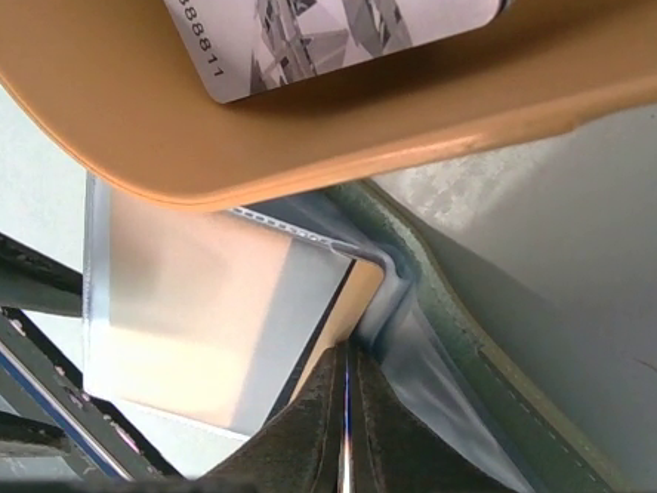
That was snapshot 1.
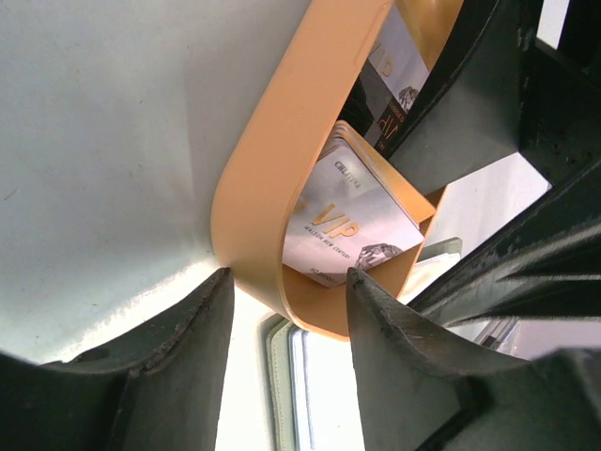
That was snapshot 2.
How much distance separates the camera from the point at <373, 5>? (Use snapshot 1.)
7.1cm from the camera.

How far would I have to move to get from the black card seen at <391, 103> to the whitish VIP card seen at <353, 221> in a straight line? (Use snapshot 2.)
It comes to 6.7cm.

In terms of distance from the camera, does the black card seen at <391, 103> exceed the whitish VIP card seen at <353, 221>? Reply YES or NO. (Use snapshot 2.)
YES

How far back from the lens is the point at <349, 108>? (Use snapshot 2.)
17.1cm or so.

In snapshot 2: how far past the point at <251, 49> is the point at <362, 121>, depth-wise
The gap is 3.2cm.

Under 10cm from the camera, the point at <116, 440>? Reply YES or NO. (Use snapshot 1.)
NO

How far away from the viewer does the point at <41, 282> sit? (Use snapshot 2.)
It's 11.4cm away.

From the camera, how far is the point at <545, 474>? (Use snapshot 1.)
Looks like 13.0cm.

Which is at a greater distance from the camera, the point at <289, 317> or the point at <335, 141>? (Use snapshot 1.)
It's the point at <289, 317>.

